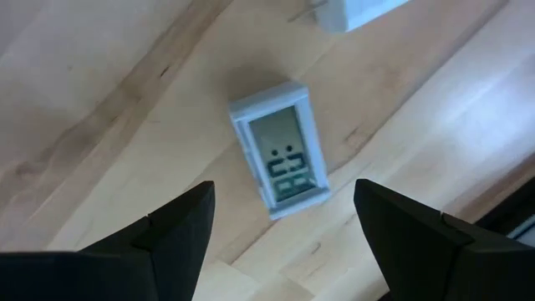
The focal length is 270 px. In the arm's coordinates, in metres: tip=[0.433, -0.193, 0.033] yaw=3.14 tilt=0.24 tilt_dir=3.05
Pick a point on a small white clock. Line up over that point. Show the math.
Small white clock: pixel (280, 150)
Going straight down, the gripper lands at: (275, 169)
Gap right in the image: about 0.002 m
Gap up in the image: about 0.010 m
Image right, in the arm's axes = (cos(yaw), sin(yaw)) = (cos(3.14), sin(3.14)) = (-1.000, 0.002)
Image up, in the arm's axes = (-sin(yaw), cos(yaw)) = (-0.002, -1.000)
Move = gap right * image right + gap up * image up = 0.002 * (-1.000, 0.002) + 0.010 * (-0.002, -1.000) = (-0.002, -0.010) m
Target = tip + move = (0.433, -0.193) + (-0.002, -0.010) = (0.431, -0.203) m
Length of the move = sqrt((-0.002)^2 + (-0.010)^2) = 0.010 m
Lined up before moving (within 0.02 m)? 0.010 < 0.02, so yes
